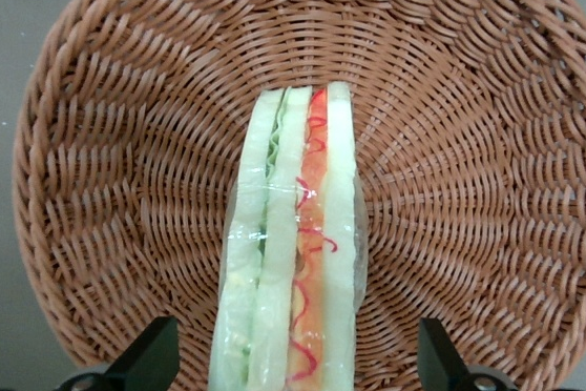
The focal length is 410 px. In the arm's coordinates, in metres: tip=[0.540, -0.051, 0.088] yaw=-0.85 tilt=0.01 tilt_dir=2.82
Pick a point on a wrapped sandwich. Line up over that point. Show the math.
Wrapped sandwich: pixel (289, 272)
Spot straight below the gripper: (301, 324)
Error right in the picture: about -0.002 m
Error up in the picture: about 0.026 m
Picture right, in the arm's axes = (cos(yaw), sin(yaw)) = (cos(-0.85), sin(-0.85)) = (0.660, -0.751)
Picture up, in the arm's axes = (-sin(yaw), cos(yaw)) = (0.751, 0.660)
Move = error right * picture right + error up * picture up = -0.002 * (0.660, -0.751) + 0.026 * (0.751, 0.660) = (0.018, 0.019) m
Goal = tip + move = (0.540, -0.051) + (0.018, 0.019) = (0.558, -0.032) m
Length of the move = sqrt(0.018^2 + 0.019^2) = 0.026 m
Lined up to begin with (within 0.02 m)? 0.026 >= 0.02, so no
